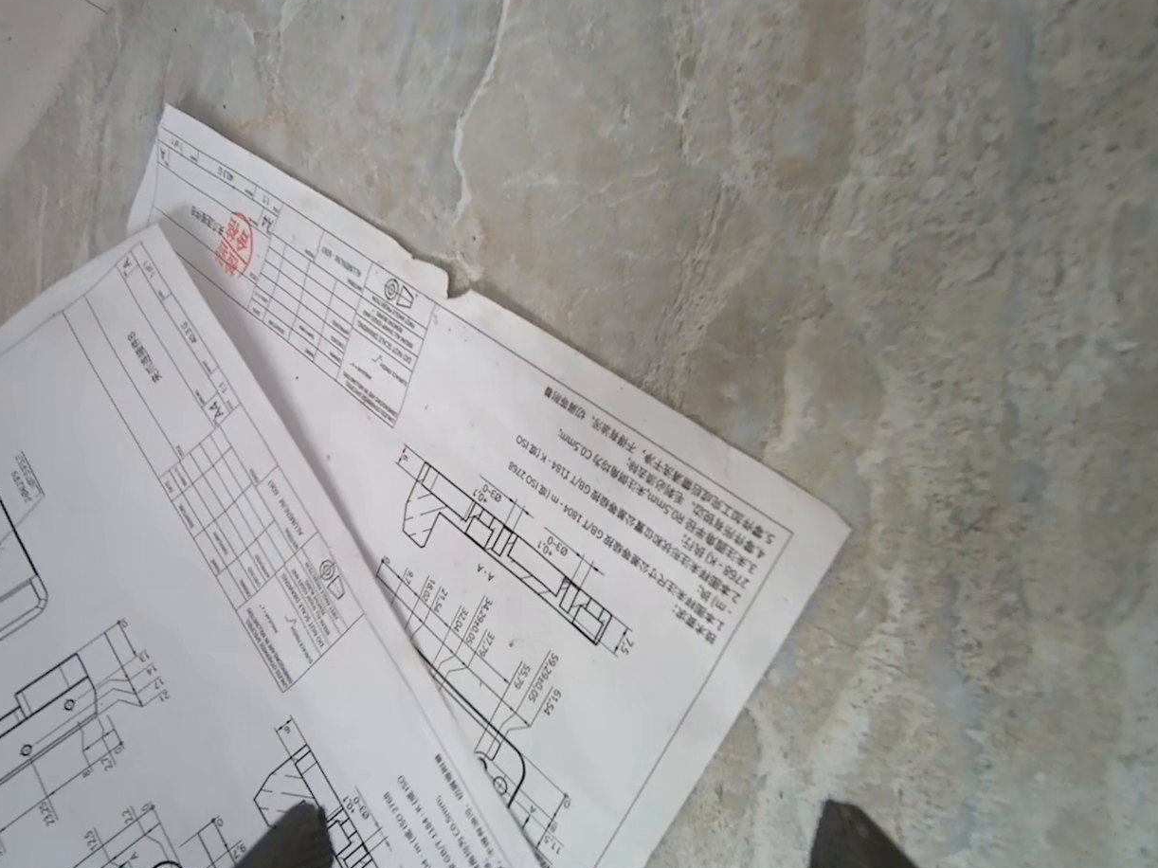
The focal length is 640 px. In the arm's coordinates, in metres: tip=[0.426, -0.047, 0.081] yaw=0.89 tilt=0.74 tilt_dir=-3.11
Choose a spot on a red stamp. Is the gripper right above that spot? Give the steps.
Red stamp: pixel (238, 234)
Where the gripper would land: (707, 712)
Error right in the picture: about -0.176 m
Error up in the picture: about 0.143 m
Picture right, in the arm's axes = (cos(yaw), sin(yaw)) = (cos(0.89), sin(0.89)) = (0.629, 0.777)
Picture up, in the arm's axes = (-sin(yaw), cos(yaw)) = (-0.777, 0.629)
Move = error right * picture right + error up * picture up = -0.176 * (0.629, 0.777) + 0.143 * (-0.777, 0.629) = (-0.222, -0.047) m
Goal = tip + move = (0.426, -0.047) + (-0.222, -0.047) = (0.204, -0.094) m
Length of the move = sqrt((-0.222)^2 + (-0.047)^2) = 0.227 m
Lined up (within 0.02 m)? 0.227 >= 0.02, so no
